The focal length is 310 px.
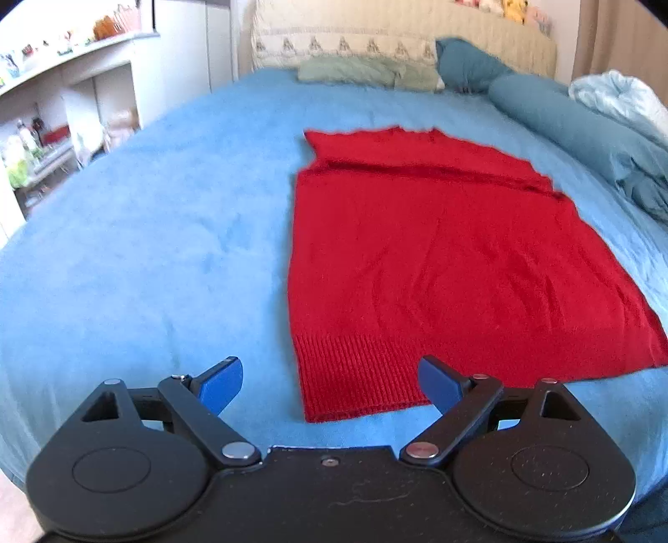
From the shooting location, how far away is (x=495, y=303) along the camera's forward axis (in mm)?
219

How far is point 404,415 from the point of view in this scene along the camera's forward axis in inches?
6.29

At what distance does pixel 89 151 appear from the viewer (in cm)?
75.9

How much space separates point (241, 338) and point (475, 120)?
3.145ft

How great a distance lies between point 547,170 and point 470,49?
1211 mm

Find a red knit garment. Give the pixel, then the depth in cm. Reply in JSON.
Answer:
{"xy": [439, 259], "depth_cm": 25.5}

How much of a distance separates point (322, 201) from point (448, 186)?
0.17 m

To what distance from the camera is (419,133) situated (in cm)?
54.1

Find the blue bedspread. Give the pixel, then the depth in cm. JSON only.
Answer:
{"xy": [146, 233], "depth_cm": 26.5}

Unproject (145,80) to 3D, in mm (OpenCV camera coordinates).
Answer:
(-607, -691, 703)

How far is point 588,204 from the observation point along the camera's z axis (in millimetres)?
410

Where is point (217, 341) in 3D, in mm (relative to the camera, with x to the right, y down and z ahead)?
(-72, 33, 187)

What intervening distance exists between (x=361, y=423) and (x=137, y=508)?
0.439 feet

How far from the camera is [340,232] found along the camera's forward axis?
0.917 ft

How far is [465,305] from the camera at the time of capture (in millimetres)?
217

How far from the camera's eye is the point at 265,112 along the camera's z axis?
2.101 ft

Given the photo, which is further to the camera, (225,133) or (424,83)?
(424,83)

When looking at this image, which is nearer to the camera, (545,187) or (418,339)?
(418,339)

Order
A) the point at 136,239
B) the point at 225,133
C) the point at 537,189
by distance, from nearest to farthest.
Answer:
1. the point at 136,239
2. the point at 537,189
3. the point at 225,133
